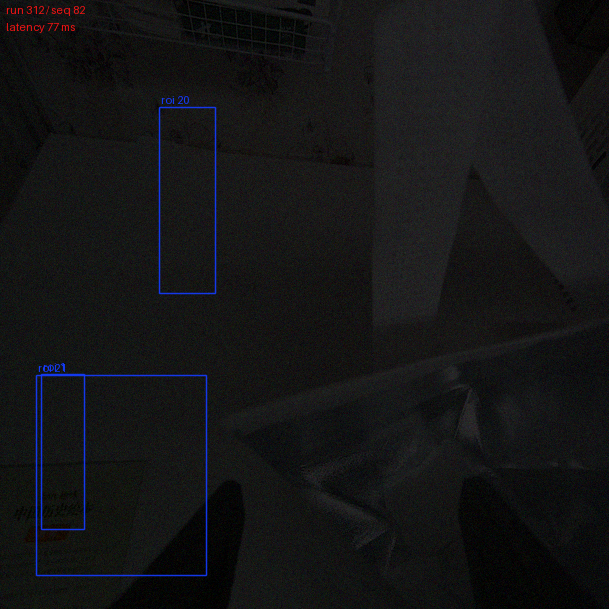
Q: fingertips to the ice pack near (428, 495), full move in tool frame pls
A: 7.0 cm right; 21.4 cm down; 15.0 cm forward
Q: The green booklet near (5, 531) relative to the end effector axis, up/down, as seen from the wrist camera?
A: 19.0 cm down
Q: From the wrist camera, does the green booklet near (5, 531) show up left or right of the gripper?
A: left
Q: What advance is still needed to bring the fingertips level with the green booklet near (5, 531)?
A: around 10.3 cm
